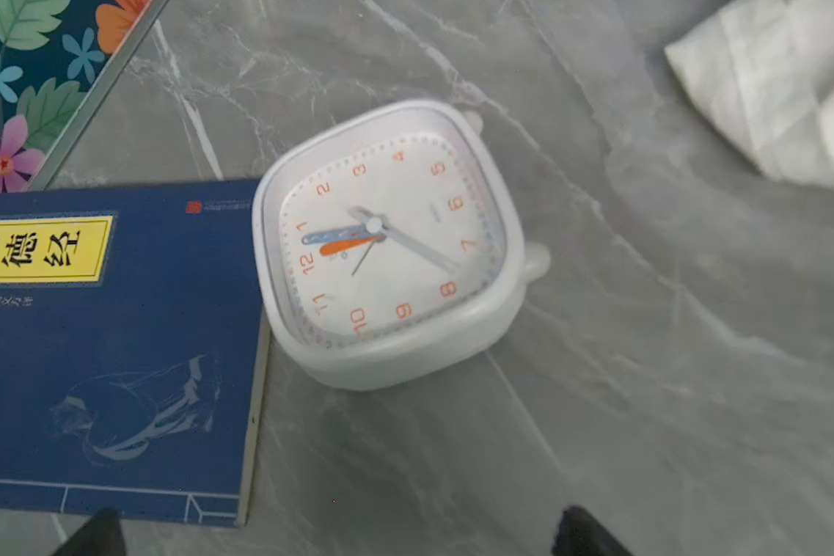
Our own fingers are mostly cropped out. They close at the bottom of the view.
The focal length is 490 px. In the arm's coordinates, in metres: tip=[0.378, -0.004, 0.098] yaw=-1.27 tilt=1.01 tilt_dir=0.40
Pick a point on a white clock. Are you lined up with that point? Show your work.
White clock: pixel (389, 246)
Where the gripper would land if lowered vertically: (380, 553)
Error right in the picture ≈ 0.010 m
Error up in the picture ≈ 0.088 m
Picture right, in the arm's axes = (cos(yaw), sin(yaw)) = (cos(-1.27), sin(-1.27)) = (0.296, -0.955)
Picture up, in the arm's axes = (-sin(yaw), cos(yaw)) = (0.955, 0.296)
Move = error right × picture right + error up × picture up = 0.010 × (0.296, -0.955) + 0.088 × (0.955, 0.296) = (0.087, 0.016) m
Goal = tip + move = (0.378, -0.004) + (0.087, 0.016) = (0.465, 0.012) m
Length of the move = √(0.087² + 0.016²) = 0.088 m
Lined up (within 0.02 m)? 0.088 ≥ 0.02, so no
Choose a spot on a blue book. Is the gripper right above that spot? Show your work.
Blue book: pixel (34, 360)
Where the gripper would land if lowered vertically: (380, 553)
Error right in the picture ≈ -0.141 m
Error up in the picture ≈ 0.068 m
Picture right, in the arm's axes = (cos(yaw), sin(yaw)) = (cos(-1.27), sin(-1.27)) = (0.296, -0.955)
Picture up, in the arm's axes = (-sin(yaw), cos(yaw)) = (0.955, 0.296)
Move = error right × picture right + error up × picture up = -0.141 × (0.296, -0.955) + 0.068 × (0.955, 0.296) = (0.023, 0.155) m
Goal = tip + move = (0.378, -0.004) + (0.023, 0.155) = (0.401, 0.151) m
Length of the move = √(0.023² + 0.155²) = 0.157 m
Lined up (within 0.02 m)? 0.157 ≥ 0.02, so no
